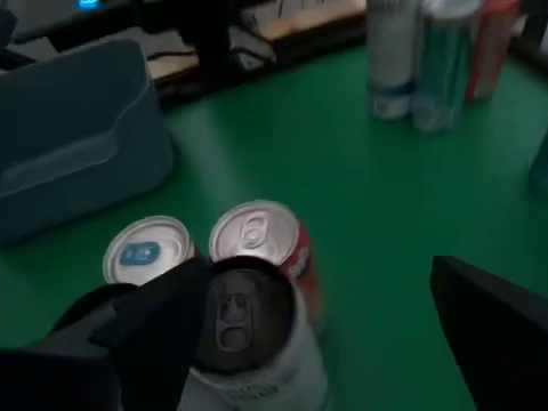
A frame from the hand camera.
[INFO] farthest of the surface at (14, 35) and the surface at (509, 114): The surface at (14, 35).
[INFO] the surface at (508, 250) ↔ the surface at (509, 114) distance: 187 mm.
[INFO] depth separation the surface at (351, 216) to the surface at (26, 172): 154 mm.
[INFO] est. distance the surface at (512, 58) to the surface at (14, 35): 902 mm.
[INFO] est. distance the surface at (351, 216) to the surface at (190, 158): 227 mm.
